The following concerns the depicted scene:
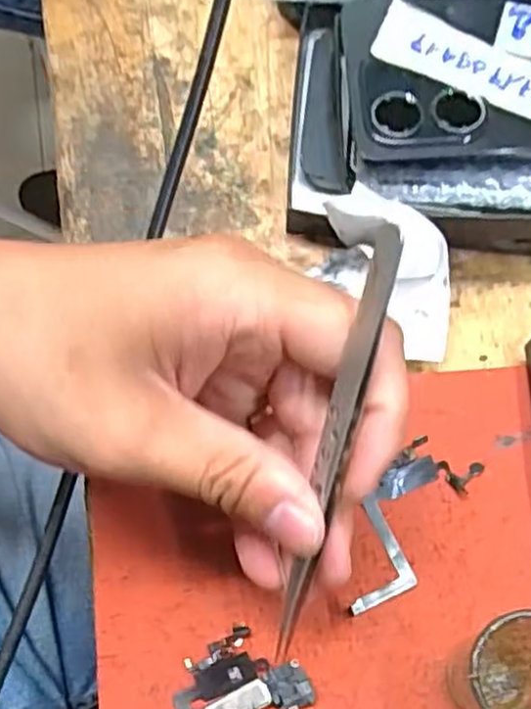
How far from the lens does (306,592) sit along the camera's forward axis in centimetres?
21.7

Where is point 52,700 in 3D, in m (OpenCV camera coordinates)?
(-0.129, 0.208, 0.408)

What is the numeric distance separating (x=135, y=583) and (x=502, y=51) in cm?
23.9

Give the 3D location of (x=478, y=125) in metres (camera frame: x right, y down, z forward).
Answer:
(0.078, -0.079, 0.286)

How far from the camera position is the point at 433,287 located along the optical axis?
0.286 meters

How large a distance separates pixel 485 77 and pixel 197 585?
21.5 centimetres

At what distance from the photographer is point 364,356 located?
19.0 cm

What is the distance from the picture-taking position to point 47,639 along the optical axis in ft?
1.398

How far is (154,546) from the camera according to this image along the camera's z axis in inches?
10.13

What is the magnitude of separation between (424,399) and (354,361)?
9.7cm

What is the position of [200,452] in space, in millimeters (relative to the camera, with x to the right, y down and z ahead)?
(-18, 28, 199)

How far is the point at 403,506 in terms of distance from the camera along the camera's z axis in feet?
0.867

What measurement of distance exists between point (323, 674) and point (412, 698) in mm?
33

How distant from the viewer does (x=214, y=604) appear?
0.815ft

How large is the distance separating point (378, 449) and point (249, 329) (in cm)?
4.7

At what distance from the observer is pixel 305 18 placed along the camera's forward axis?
34.6 centimetres

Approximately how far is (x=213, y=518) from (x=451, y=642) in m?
0.097

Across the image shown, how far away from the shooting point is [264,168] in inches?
13.11
